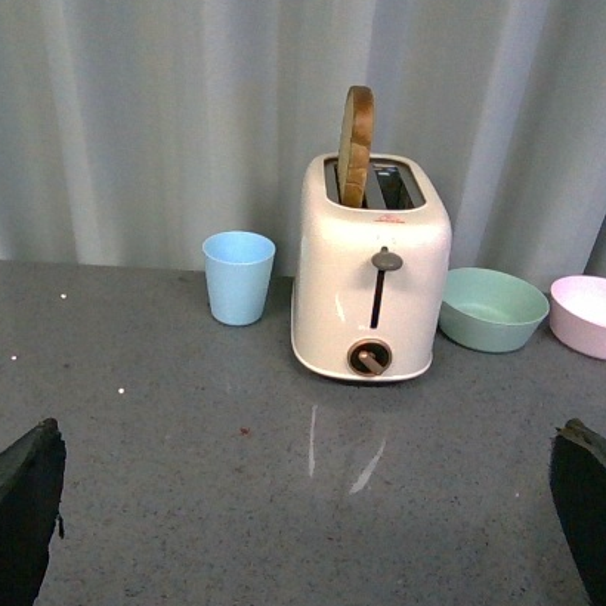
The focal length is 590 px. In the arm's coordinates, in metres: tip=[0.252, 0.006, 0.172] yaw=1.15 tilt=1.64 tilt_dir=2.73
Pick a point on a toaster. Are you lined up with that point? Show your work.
Toaster: at (376, 257)
Spot straight below the gripper: below the image
Gap right in the image ≈ 0.090 m
Gap up in the image ≈ 0.352 m
Image right, in the arm's axes = (cos(yaw), sin(yaw)) = (cos(1.15), sin(1.15)) = (0.408, 0.913)
Image up, in the arm's axes = (-sin(yaw), cos(yaw)) = (-0.913, 0.408)
Move = gap right × image right + gap up × image up = 0.090 × (0.408, 0.913) + 0.352 × (-0.913, 0.408) = (-0.285, 0.226) m
Target = tip + move = (0.252, 0.006) + (-0.285, 0.226) = (-0.033, 0.232) m
Length of the move = √((-0.285)² + 0.226²) = 0.364 m
Lined up (within 0.02 m)? 0.364 ≥ 0.02, so no
